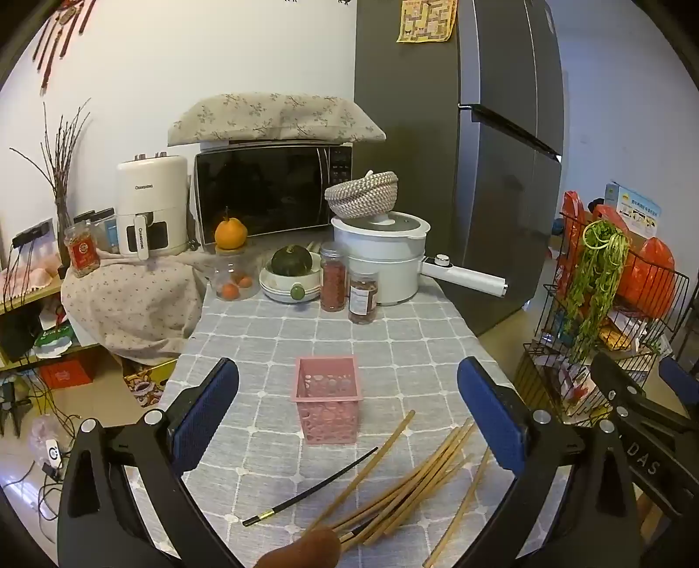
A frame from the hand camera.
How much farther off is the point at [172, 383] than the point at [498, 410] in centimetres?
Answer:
31.4 cm
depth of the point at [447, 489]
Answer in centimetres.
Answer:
24.8 cm
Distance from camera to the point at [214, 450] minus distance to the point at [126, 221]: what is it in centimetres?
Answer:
-26.1 cm
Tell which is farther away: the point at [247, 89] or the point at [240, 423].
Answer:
the point at [247, 89]
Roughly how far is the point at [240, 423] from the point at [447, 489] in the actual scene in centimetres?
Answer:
30.1 cm
